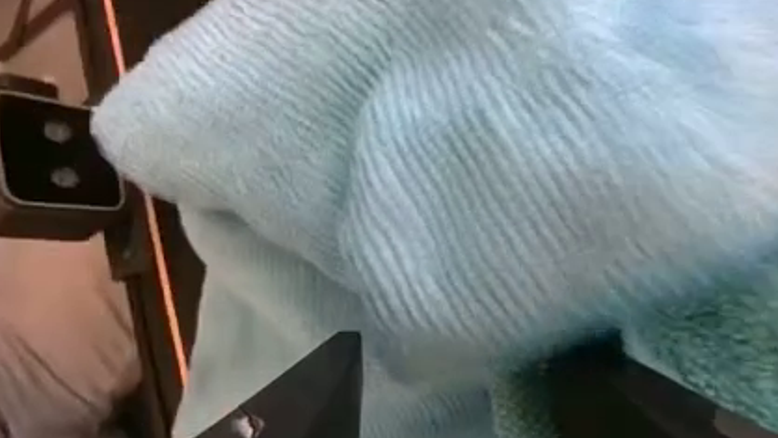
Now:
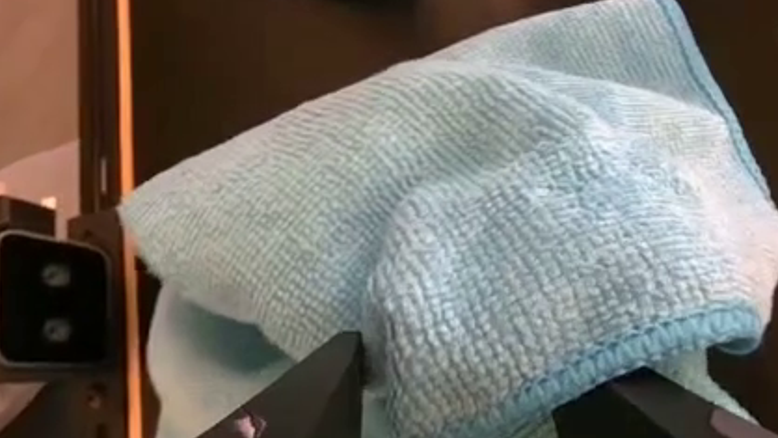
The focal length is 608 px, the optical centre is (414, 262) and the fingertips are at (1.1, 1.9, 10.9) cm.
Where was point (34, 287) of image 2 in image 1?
[37, 142]
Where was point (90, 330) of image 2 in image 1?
[98, 180]
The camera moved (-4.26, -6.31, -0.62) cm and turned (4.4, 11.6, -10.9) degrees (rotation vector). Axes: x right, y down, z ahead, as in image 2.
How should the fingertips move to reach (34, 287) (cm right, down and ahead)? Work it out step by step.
Same point in image 1: (37, 142)
Lens distortion: small
With the camera's turn undone = (37, 142) rotated by (-4.4, -11.6, 10.9) degrees = (-119, 83)
Parallax in y = 83 - 287 = -204 px
Pixels from centre = 83 - 262 = -179 px
Depth = (focal length · move down - pixels from centre · move ahead) / parallax = (608 · (-6.31) - (-179) · (-0.62)) / (-204) = (-3836.48 - 110.98) / (-204) = -3947.46 / (-204) = 19.4 cm
Right of the camera ≈ -12.3 cm
Down from the camera ≈ 0.8 cm
Offset = (right, down, depth) - fingertips = (-12.3, 0.8, 19.4) - (1.1, 1.9, 10.9) = (-13.4, -1.1, 8.5) cm
Would the fingertips close on that exact spot? no
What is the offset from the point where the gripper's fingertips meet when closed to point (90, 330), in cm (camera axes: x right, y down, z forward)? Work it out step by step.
Same point in image 1: (98, 180)
Lens distortion: small
With the camera's turn undone = (98, 180) rotated by (-4.4, -11.6, 10.9) degrees = (-52, 141)
Parallax in y = 141 - 330 = -189 px
Pixels from centre = 141 - 262 = -121 px
Depth = (focal length · move down - pixels from centre · move ahead) / parallax = (608 · (-6.31) - (-121) · (-0.62)) / (-189) = (-3836.48 - 75.02) / (-189) = -3911.5 / (-189) = 20.7 cm
Right of the camera = (x - centre x) · depth / focal length = (90 - 414) · 20.7 / 608 = -11.0 cm
Down from the camera = (y - centre y) · depth / focal length = (330 - 262) · 20.7 / 608 = 2.3 cm
Offset = (right, down, depth) - fingertips = (-11.0, 2.3, 20.7) - (1.1, 1.9, 10.9) = (-12.1, 0.4, 9.8) cm
Would the fingertips close on that exact spot? no
